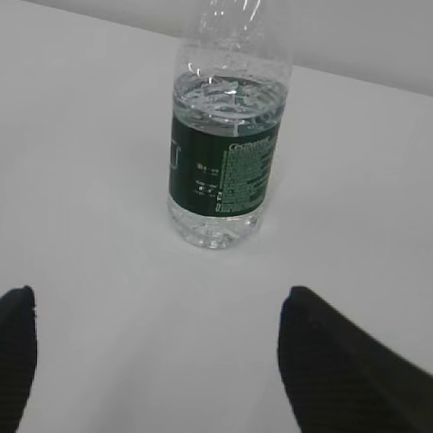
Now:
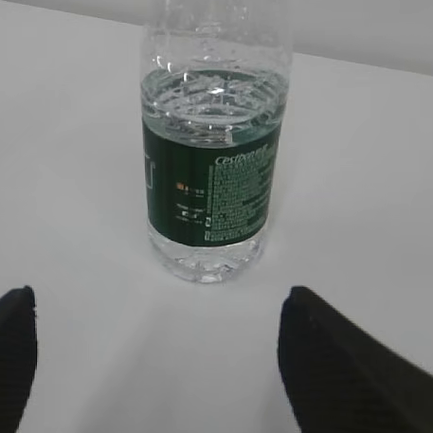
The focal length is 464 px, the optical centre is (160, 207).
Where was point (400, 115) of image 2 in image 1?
[382, 125]
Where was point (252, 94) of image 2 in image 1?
[258, 97]
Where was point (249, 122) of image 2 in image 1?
[254, 119]
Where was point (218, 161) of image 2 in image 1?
[231, 147]
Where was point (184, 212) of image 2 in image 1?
[201, 187]
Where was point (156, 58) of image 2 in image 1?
[188, 64]
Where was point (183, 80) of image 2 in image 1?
[207, 82]
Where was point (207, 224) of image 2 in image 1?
[219, 197]
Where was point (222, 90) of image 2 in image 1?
[234, 92]
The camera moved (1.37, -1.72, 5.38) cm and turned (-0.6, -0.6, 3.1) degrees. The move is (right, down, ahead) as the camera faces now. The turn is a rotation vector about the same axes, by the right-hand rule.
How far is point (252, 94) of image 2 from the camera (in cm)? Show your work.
Same point in image 1: (258, 97)
Lens distortion: small
Without the rotation = (258, 97) rotated by (0.6, 0.6, -3.1) degrees = (257, 86)
Parallax in y = 86 - 94 = -8 px, too small to triangulate
Depth: about 17.6 cm
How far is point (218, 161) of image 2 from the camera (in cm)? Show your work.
Same point in image 1: (231, 147)
Lens distortion: small
Without the rotation = (231, 147) rotated by (0.6, 0.6, -3.1) degrees = (233, 138)
Parallax in y = 138 - 161 = -23 px
Pixels from centre = 138 - 207 = -69 px
Depth = (focal length * move down - pixels from centre * move ahead) / parallax = (464 * (-1.72) - (-69) * 5.38) / (-23) = (-798.08 - (-371.22)) / (-23) = -426.86 / (-23) = 18.6 cm
